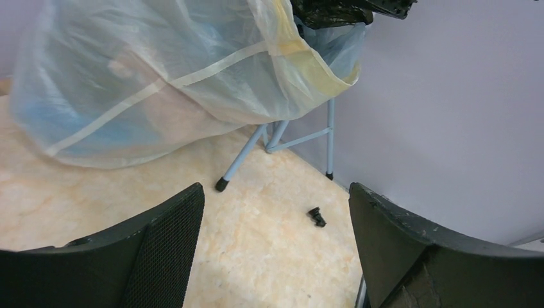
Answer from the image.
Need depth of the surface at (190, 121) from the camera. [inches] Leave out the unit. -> 14.8
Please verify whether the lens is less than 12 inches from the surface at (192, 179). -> no
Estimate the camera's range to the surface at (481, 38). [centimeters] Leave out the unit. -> 44.7
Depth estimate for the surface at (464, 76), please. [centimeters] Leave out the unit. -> 48.7
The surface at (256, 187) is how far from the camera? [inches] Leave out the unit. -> 22.5
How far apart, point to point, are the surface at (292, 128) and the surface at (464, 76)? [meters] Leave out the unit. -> 0.357
